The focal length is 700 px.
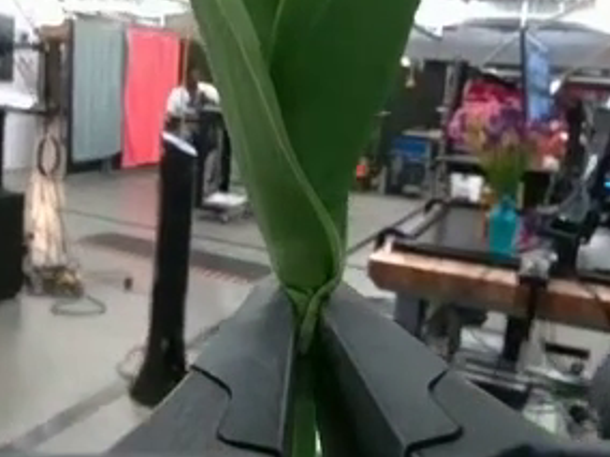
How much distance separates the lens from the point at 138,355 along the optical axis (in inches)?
120.27

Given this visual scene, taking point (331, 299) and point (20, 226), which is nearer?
point (331, 299)

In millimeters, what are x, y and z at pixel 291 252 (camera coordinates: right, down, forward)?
(-2, 3, 96)

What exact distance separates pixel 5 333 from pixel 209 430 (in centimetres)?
335.9

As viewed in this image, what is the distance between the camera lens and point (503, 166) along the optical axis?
76.29 inches

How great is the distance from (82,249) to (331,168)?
469.1 cm

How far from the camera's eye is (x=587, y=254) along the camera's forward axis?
169.7 cm

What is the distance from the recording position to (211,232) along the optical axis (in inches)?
211.31

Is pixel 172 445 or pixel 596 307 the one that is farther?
pixel 596 307

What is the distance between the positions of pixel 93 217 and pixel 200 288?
1.731 meters

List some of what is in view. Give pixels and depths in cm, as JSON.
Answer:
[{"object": "leaves", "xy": [291, 63], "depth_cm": 8.9}]

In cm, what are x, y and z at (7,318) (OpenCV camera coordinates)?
(-145.6, 44.1, 329.4)

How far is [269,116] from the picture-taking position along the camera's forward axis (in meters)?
0.087

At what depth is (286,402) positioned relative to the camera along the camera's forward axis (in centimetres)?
6.9

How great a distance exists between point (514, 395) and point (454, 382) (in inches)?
99.33

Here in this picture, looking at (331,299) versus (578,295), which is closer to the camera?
(331,299)

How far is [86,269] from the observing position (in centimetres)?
414.1

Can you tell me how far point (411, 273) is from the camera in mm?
1614
